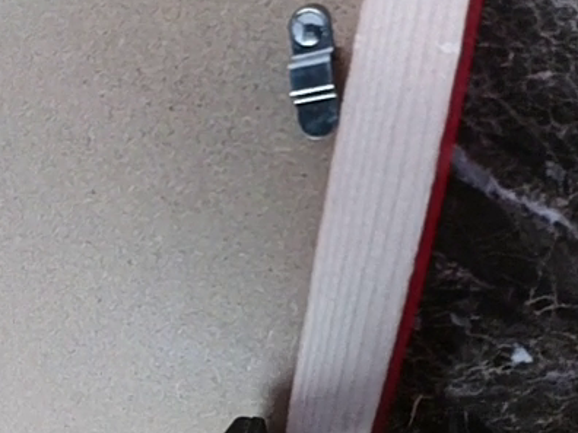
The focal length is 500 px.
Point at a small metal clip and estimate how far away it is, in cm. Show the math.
Location: (314, 94)
Edge pixels: (306, 6), (318, 137)
Apparent span = sqrt((318 - 306)^2 + (137 - 6)^2) = 132 px
Physical span ≈ 2.4 cm
Depth = focal length * physical span / apparent span = 500 * 2.4 / 132 = 9.1 cm
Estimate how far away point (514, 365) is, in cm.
9.1
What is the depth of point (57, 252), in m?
0.112
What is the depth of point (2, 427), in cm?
13.6
